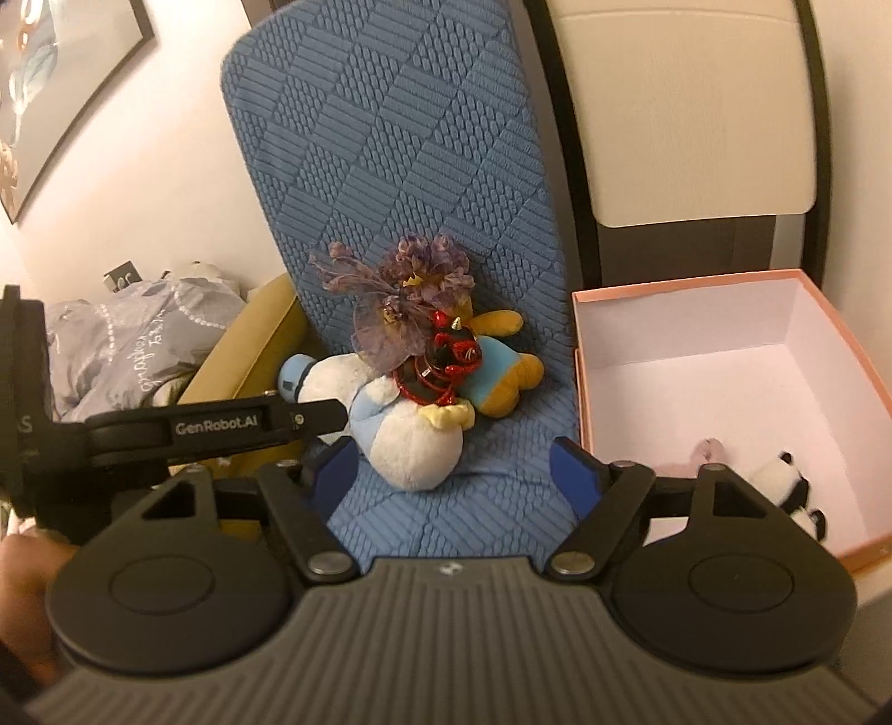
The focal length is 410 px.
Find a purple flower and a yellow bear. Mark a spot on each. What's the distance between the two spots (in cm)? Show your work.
Purple flower: at (412, 290), depth ≈ 40.7 cm
Yellow bear: at (502, 373), depth ≈ 43.2 cm
Difference in the image plane ≈ 12.4 cm
Depth difference = 43.2 − 40.7 = 2.5 cm
Straight-line distance = √(difference in the image plane² + depth difference²) = √(12.4² + 2.5²) = 12.6 cm
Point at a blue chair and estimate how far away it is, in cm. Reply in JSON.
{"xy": [412, 167], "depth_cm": 39.4}
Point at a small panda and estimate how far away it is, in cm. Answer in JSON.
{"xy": [791, 479], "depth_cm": 25.8}
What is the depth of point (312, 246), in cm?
47.3
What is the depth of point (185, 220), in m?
0.856
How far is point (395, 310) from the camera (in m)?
0.405
